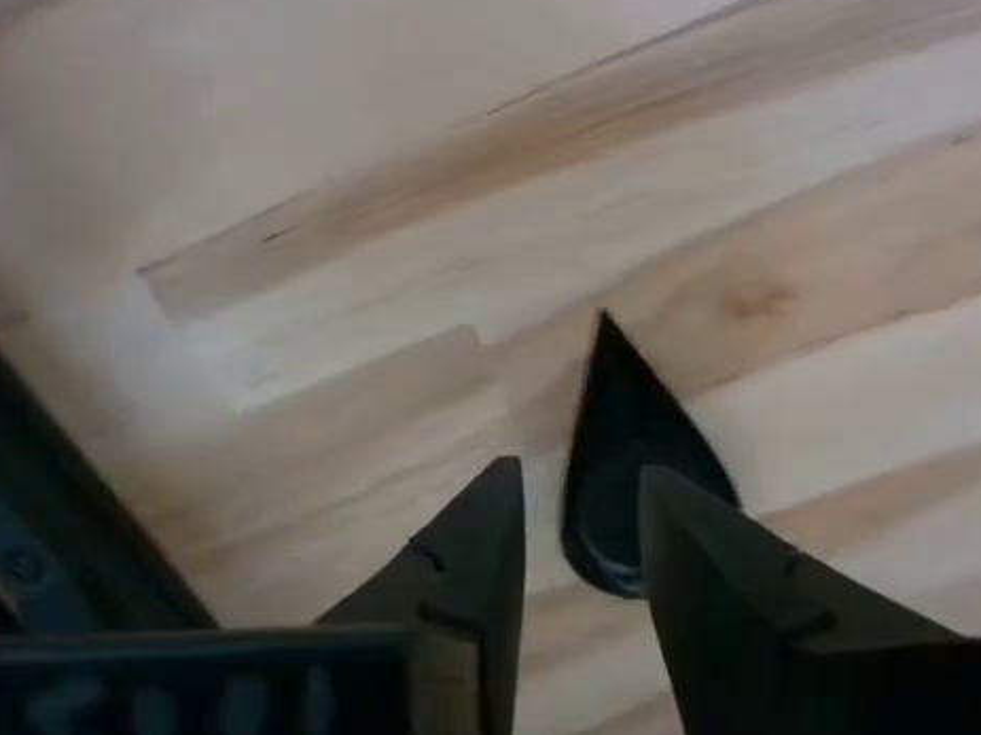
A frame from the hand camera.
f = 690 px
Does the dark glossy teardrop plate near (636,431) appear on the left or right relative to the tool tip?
right
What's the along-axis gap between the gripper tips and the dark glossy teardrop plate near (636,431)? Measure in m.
0.07 m
